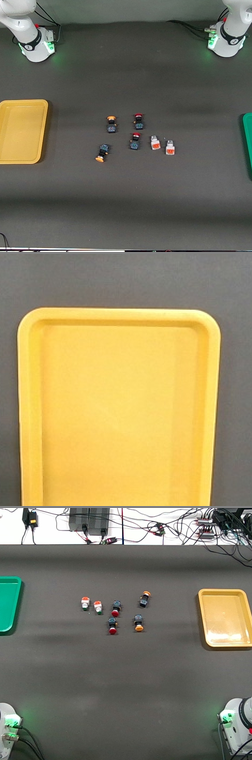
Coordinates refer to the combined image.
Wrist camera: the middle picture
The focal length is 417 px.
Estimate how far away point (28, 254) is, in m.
0.555
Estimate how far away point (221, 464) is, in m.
0.595
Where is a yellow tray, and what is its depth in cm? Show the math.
Pixel: (117, 423)
Edges: (19, 425), (215, 428)
Apparent size = sqrt((215 - 19)**2 + (428 - 425)**2) = 196 px
True size ~ 26.5 cm
Depth = focal length * true size / apparent size = 417 * 26.5 / 196 = 56.4 cm
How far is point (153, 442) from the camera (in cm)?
59.2
